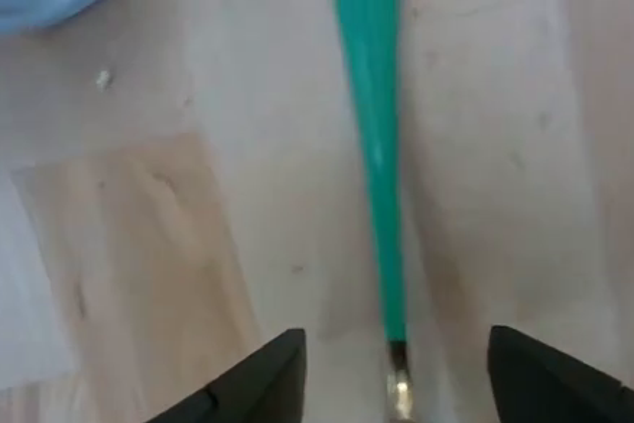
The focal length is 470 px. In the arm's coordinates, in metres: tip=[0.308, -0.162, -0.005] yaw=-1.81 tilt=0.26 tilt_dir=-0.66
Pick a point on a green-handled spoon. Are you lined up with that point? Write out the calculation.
Green-handled spoon: pixel (379, 217)
Where the gripper would land: (394, 338)
Gap right in the picture ≈ -0.004 m
Gap up in the picture ≈ 0.030 m
Picture right, in the arm's axes = (cos(yaw), sin(yaw)) = (cos(-1.81), sin(-1.81)) = (-0.237, -0.972)
Picture up, in the arm's axes = (-sin(yaw), cos(yaw)) = (0.972, -0.237)
Move = gap right × picture right + gap up × picture up = -0.004 × (-0.237, -0.972) + 0.030 × (0.972, -0.237) = (0.030, -0.003) m
New position = tip + move = (0.308, -0.162) + (0.030, -0.003) = (0.338, -0.165) m
Distance to move = √(0.030² + (-0.003)²) = 0.030 m
Lined up (within 0.02 m)? 0.030 ≥ 0.02, so no
